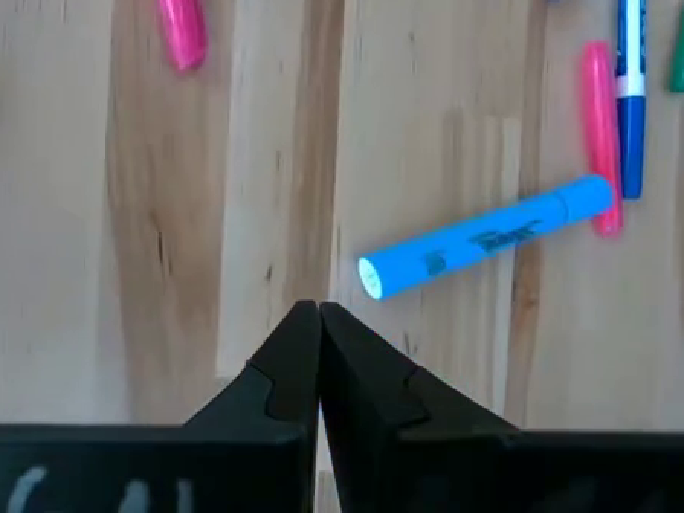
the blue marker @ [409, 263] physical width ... 1.8 cm
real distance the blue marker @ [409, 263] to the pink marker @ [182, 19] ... 12.3 cm
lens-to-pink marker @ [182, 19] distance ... 17.4 cm
